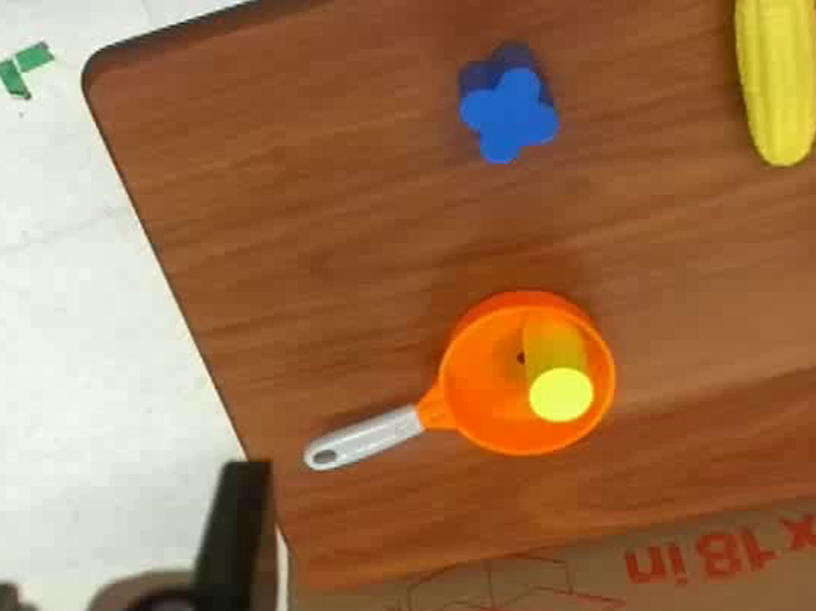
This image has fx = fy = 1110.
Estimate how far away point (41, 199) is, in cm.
138.2
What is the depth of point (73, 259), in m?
1.43
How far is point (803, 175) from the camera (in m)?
0.54
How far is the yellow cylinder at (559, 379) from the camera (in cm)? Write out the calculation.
Real size ≈ 5.4 cm
Edges: (553, 318), (564, 421)
Size in pixels = √((564 − 553)² + (421 − 318)²) = 104 px
Depth = focal length × real size ÷ size in pixels = 1110 × 5.4 ÷ 104 = 57.6 cm
